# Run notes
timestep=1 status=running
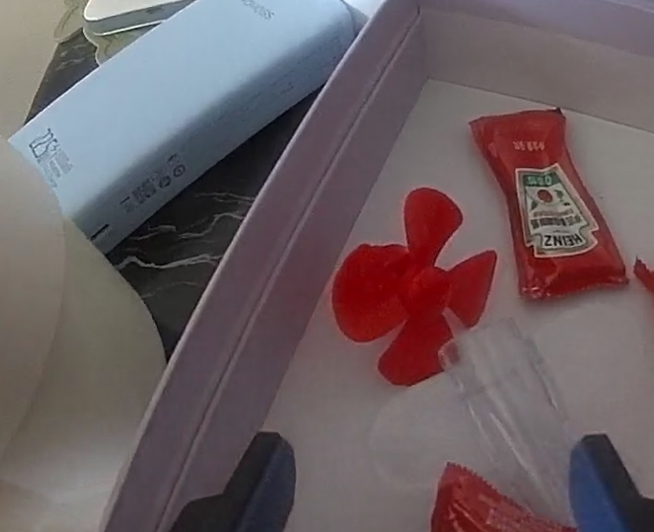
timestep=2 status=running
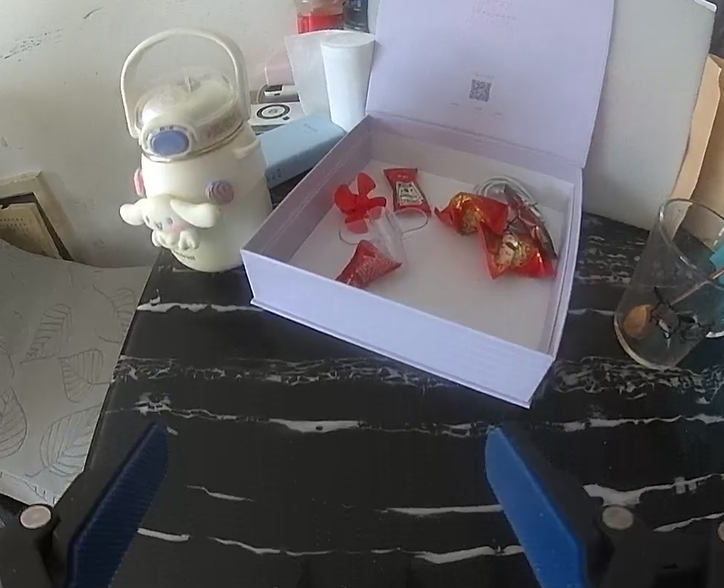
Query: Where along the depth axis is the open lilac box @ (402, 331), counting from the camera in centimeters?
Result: 28.8
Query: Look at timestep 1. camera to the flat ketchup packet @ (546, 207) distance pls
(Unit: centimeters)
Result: 18.3
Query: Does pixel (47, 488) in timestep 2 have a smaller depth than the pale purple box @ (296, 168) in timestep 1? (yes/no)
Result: No
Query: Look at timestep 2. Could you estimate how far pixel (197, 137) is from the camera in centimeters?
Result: 26.3
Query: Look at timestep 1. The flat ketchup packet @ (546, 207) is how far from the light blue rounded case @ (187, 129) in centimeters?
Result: 12.6
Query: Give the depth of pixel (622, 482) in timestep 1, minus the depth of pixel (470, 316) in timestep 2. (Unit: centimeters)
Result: -24.3
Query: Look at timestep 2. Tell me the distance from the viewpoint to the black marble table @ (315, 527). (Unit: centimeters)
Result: 23.9
